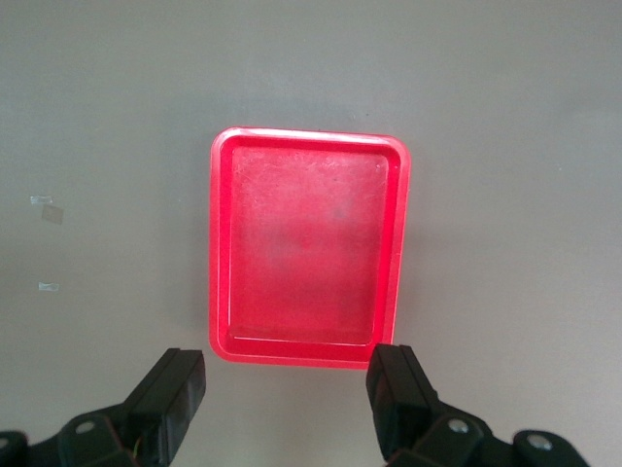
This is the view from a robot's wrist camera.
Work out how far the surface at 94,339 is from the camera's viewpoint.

22.7 in

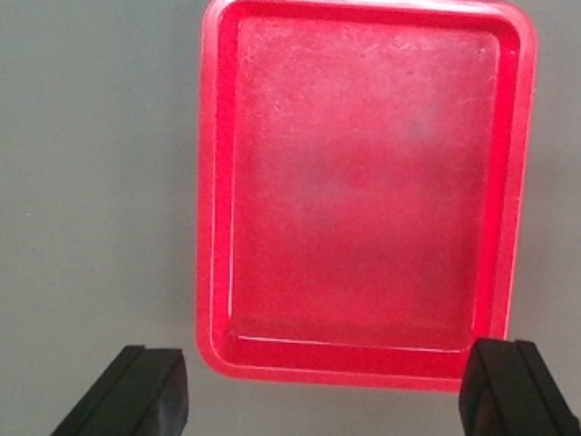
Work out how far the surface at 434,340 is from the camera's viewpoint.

22.4 in

